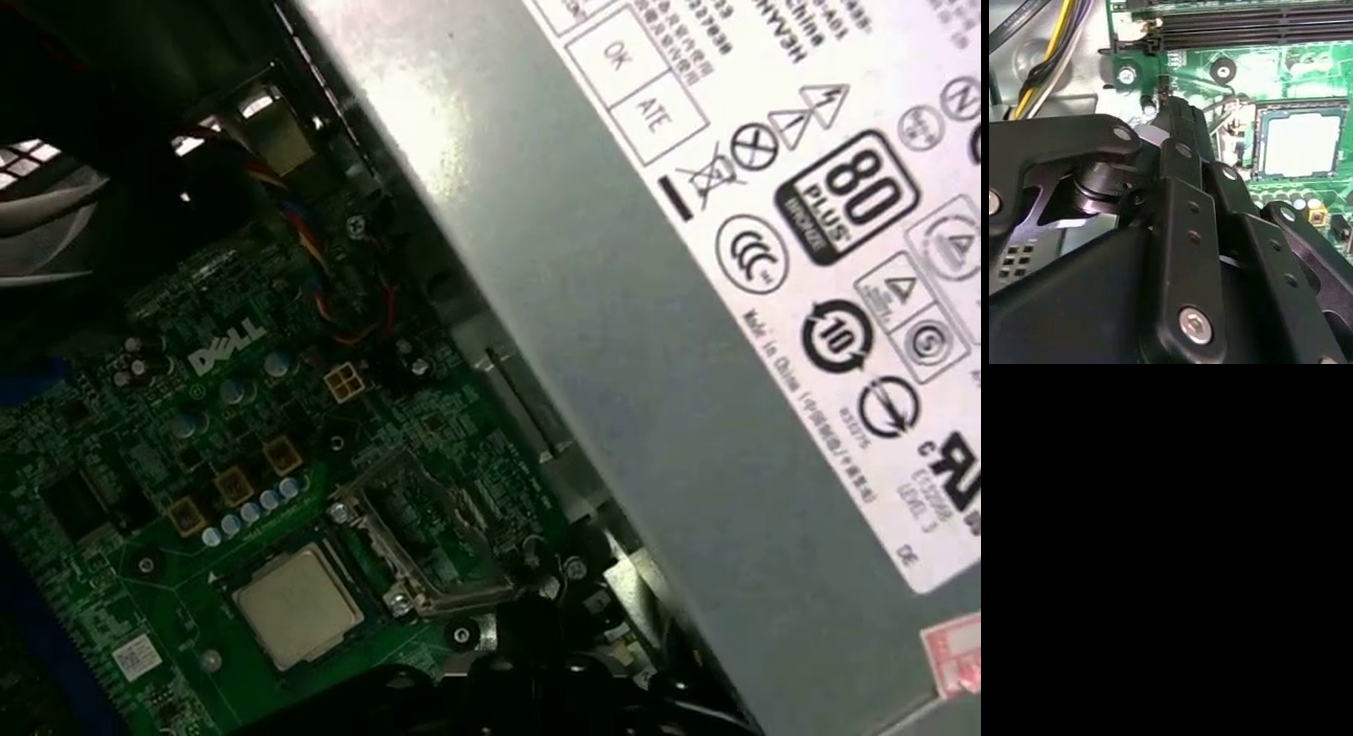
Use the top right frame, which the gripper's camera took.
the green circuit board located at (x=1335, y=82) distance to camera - 7.5 in
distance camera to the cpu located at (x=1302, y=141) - 7.9 in
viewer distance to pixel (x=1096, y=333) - 2.5 in
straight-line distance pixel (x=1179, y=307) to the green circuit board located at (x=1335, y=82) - 6.3 in
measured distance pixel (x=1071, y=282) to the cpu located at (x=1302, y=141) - 6.2 in
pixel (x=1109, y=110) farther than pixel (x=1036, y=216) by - 4.0 in
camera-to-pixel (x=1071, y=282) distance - 2.7 in
